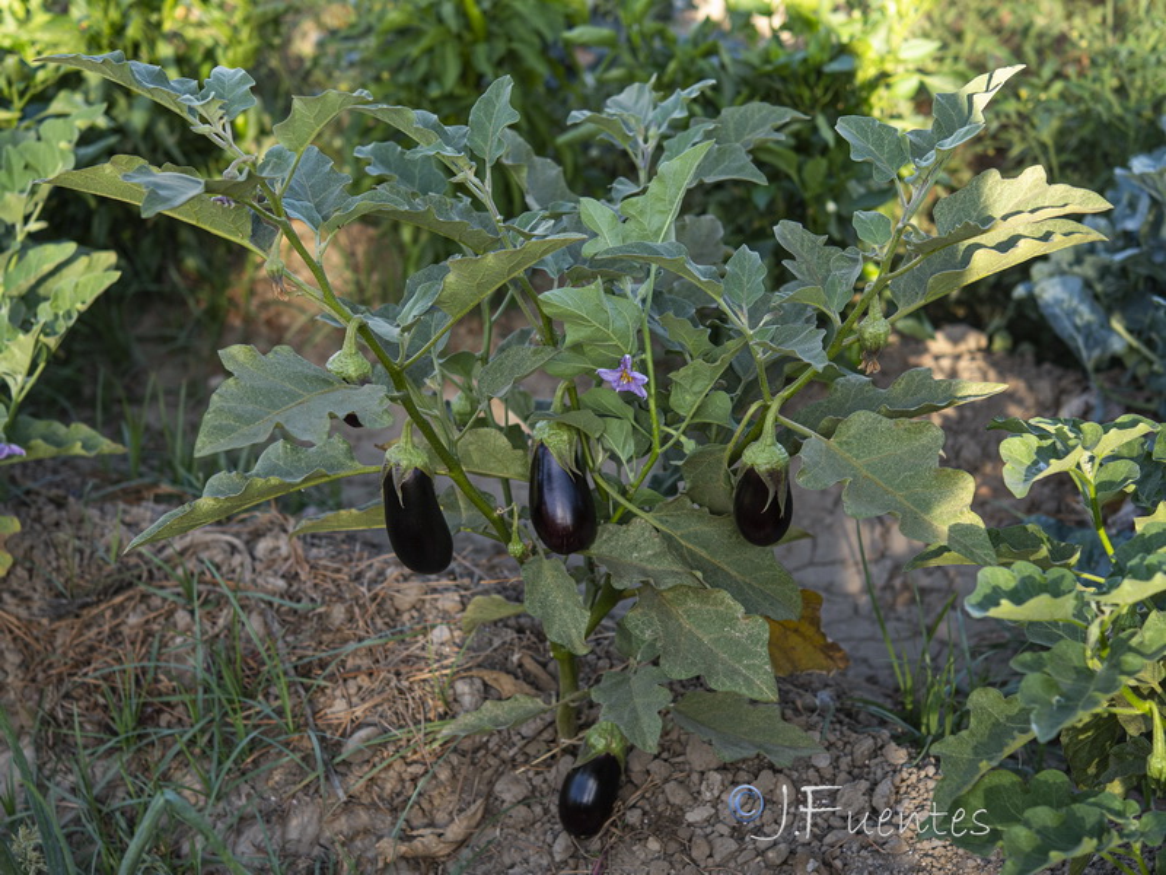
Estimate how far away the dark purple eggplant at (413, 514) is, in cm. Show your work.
Opposite edges: (389, 467), (427, 575)
True size ≈ 14.4 cm
Size in pixels = sqrt((427 - 389)^2 + (575 - 467)^2) = 114 px
Focal length ≈ 1150 px
Depth = focal length * true size / size in pixels = 1150 * 14.4 / 114 = 145.3 cm
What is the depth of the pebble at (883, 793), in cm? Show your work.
Opposite edges: (891, 777), (877, 812)
True size ≈ 5.7 cm
Size in pixels = sqrt((891 - 877)^2 + (812 - 777)^2) = 38 px
Depth = focal length * true size / size in pixels = 1150 * 5.7 / 38 = 172.5 cm
